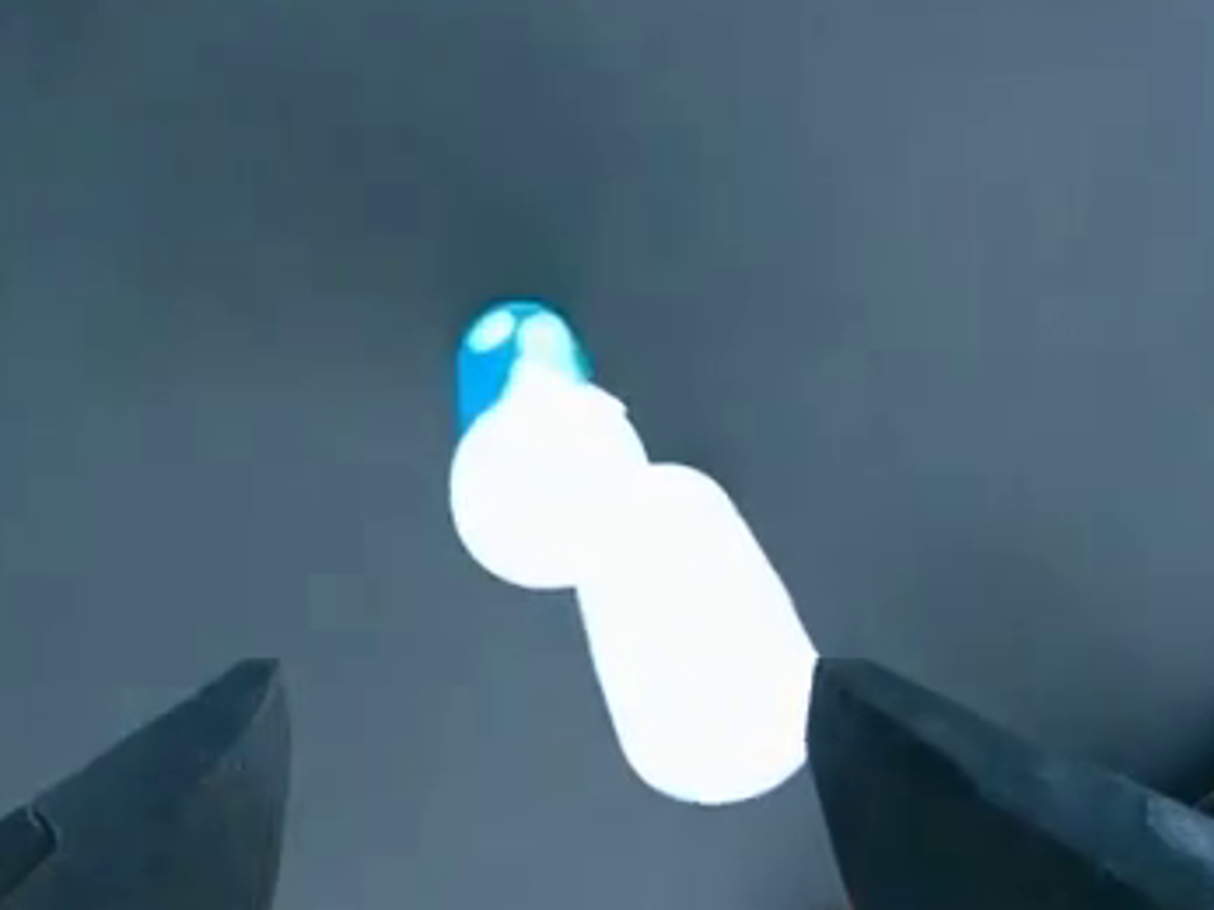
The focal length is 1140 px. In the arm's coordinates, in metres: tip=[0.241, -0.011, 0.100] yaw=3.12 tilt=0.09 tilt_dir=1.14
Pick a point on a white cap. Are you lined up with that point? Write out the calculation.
White cap: at (523, 393)
Spot straight below the gripper: (553, 462)
Error right in the picture ≈ -0.004 m
Error up in the picture ≈ 0.007 m
Picture right, in the arm's axes = (cos(yaw), sin(yaw)) = (cos(3.12), sin(3.12)) = (-1.000, 0.022)
Picture up, in the arm's axes = (-sin(yaw), cos(yaw)) = (-0.022, -1.000)
Move = error right · picture right + error up · picture up = -0.004 · (-1.000, 0.022) + 0.007 · (-0.022, -1.000) = (0.004, -0.007) m
New position = tip + move = (0.241, -0.011) + (0.004, -0.007) = (0.245, -0.018) m
Distance to move = √(0.004² + (-0.007)²) = 0.008 m
Lined up (within 0.02 m)? 0.008 < 0.02, so yes
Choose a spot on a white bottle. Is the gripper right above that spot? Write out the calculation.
White bottle: at (704, 659)
Spot straight below the gripper: (553, 462)
Error right in the picture ≈ 0.021 m
Error up in the picture ≈ -0.021 m
Picture right, in the arm's axes = (cos(yaw), sin(yaw)) = (cos(3.12), sin(3.12)) = (-1.000, 0.022)
Picture up, in the arm's axes = (-sin(yaw), cos(yaw)) = (-0.022, -1.000)
Move = error right · picture right + error up · picture up = 0.021 · (-1.000, 0.022) + (-0.021) · (-0.022, -1.000) = (-0.021, 0.021) m
New position = tip + move = (0.241, -0.011) + (-0.021, 0.021) = (0.220, 0.010) m
Distance to move = √((-0.021)² + 0.021²) = 0.030 m
Lined up (within 0.02 m)? 0.030 ≥ 0.02, so no
